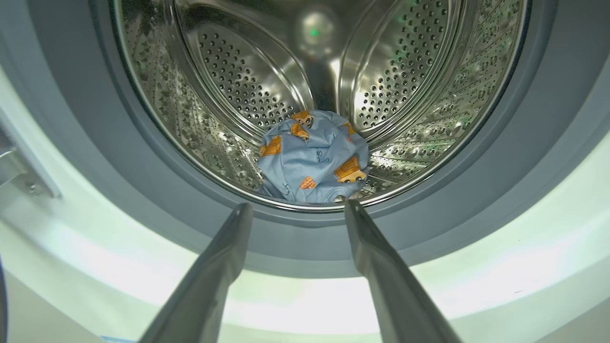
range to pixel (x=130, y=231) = 0.18 meters
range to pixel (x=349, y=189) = 0.30 meters
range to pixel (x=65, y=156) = 0.13 meters
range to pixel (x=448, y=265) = 0.18 meters
